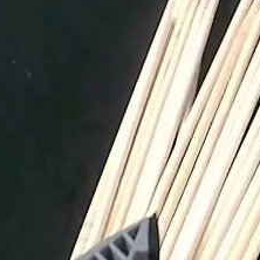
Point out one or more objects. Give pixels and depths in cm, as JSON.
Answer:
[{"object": "chopsticks", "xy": [240, 158], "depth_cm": 22.7}]

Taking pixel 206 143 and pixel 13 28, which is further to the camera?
pixel 13 28

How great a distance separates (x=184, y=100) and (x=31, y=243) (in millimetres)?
102

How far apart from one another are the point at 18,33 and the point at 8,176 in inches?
3.42

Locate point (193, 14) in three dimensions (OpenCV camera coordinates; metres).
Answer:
(0.032, -0.057, 0.264)

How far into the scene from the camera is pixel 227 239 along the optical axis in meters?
0.219

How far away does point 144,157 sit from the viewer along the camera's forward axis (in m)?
0.251

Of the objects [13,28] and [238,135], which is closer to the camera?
[238,135]

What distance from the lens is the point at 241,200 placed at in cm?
22.2

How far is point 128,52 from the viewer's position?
0.276 m

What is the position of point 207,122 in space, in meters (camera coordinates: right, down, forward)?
(0.036, -0.004, 0.241)

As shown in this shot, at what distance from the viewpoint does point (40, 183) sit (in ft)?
0.898

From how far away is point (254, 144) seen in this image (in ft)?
0.744

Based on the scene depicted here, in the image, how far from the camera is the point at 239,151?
0.228 metres

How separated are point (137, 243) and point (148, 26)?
0.176m

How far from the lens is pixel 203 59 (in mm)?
255

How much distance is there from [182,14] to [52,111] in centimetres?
8.5
